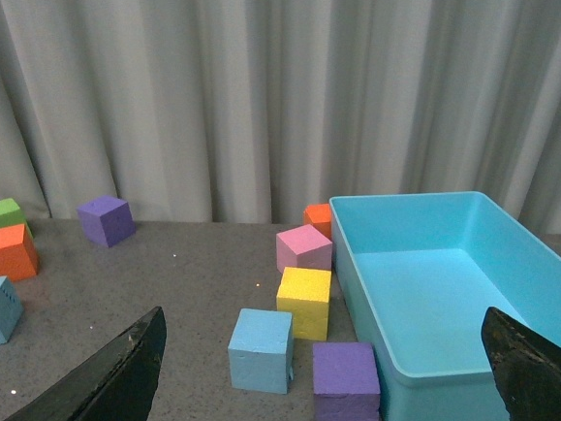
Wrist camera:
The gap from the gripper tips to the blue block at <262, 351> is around 0.293m.
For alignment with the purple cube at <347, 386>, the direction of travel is right.
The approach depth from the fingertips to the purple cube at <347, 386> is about 0.148m.
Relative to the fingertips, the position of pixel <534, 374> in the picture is lower.
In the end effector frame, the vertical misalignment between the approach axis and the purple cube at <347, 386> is 0.218m down.
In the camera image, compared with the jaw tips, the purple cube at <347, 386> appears lower.
